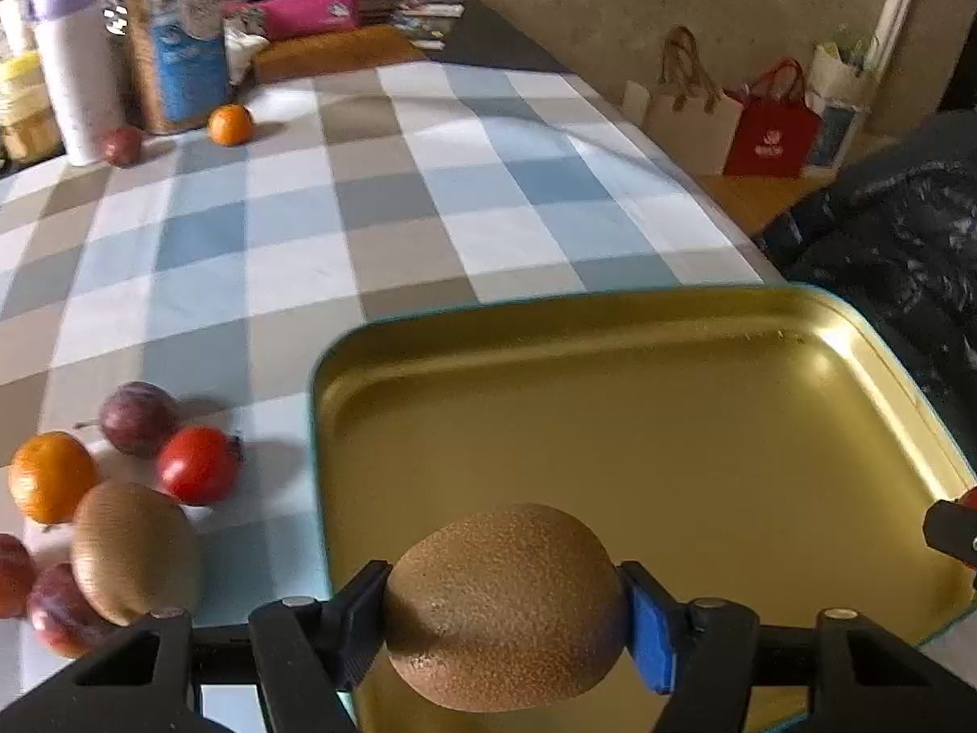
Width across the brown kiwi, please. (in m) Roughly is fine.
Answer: 0.05 m.
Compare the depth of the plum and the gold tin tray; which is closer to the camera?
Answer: The gold tin tray.
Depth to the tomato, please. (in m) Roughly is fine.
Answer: 0.22 m.
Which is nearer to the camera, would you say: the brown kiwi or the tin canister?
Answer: The brown kiwi.
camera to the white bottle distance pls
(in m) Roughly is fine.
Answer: 0.34 m.
